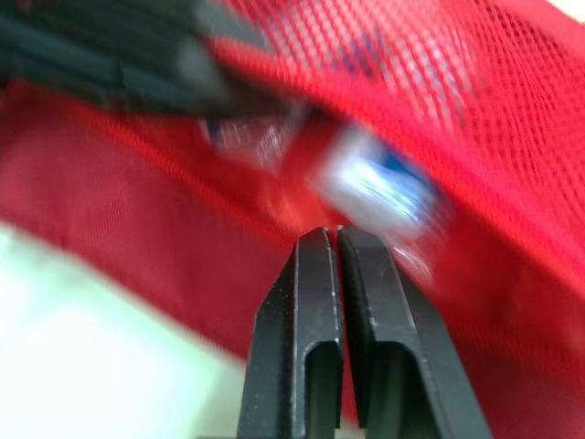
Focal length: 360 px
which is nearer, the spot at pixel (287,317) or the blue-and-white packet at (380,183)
The spot at pixel (287,317).
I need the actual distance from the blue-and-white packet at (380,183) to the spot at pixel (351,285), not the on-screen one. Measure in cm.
Roughly 3.8 centimetres.
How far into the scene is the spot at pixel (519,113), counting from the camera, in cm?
Roughly 10.7 centimetres.
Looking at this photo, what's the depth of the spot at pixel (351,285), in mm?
Roughly 72 millimetres.
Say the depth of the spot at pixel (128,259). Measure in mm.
Roughly 109 millimetres.
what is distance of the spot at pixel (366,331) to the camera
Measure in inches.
Roughly 2.4 inches.
